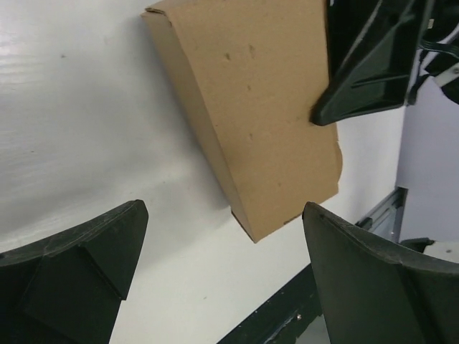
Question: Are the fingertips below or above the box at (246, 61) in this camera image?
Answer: The fingertips appear below the box at (246, 61) in the camera image.

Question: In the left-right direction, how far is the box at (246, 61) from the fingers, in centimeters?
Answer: I'd say 1.4 cm to the right.

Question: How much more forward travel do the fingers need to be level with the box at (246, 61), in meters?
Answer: Something like 0.076 m.

